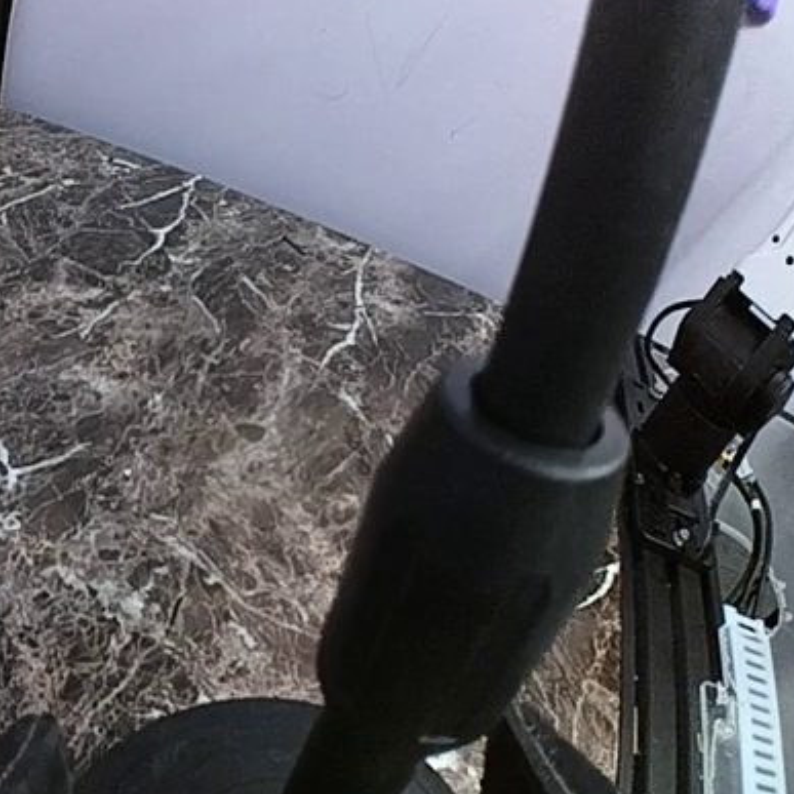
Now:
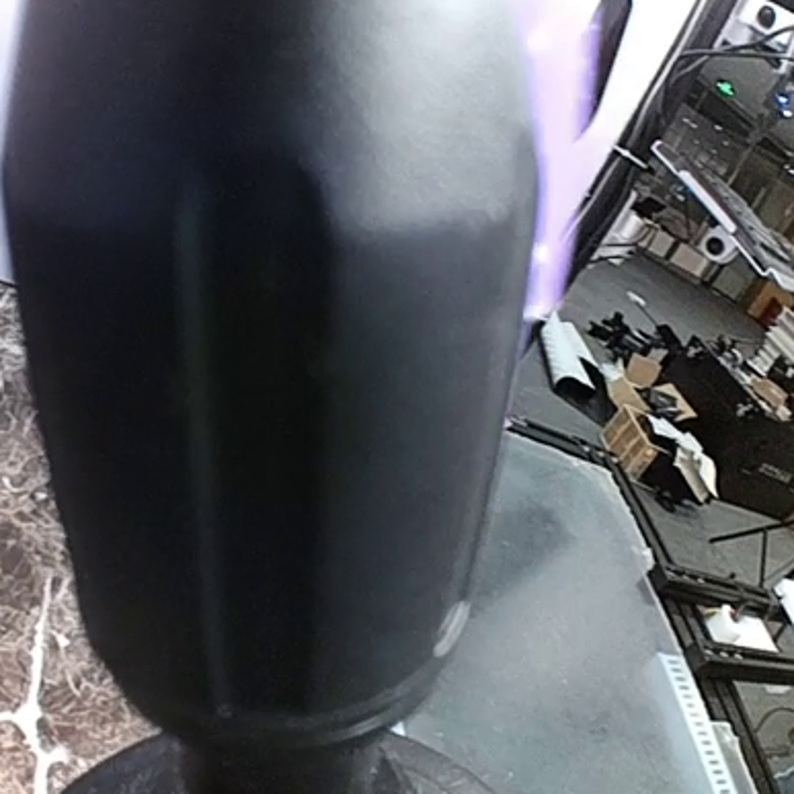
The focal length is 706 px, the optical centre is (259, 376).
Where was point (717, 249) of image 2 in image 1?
out of view
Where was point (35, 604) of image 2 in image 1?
hidden
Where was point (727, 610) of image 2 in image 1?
out of view
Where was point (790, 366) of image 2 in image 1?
out of view
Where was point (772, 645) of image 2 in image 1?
out of view
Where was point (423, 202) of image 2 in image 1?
moved
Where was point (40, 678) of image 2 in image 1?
hidden
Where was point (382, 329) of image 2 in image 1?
moved
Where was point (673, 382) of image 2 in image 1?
out of view
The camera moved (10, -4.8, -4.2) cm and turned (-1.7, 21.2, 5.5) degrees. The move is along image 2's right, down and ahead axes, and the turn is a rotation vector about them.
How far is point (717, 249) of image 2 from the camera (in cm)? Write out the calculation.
Match in image 1: out of view, so can't triangulate
Depth by eye ≈ 74.9 cm
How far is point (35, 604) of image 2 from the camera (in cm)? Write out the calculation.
Match in image 1: hidden, so can't triangulate
Depth by eye ≈ 39.7 cm
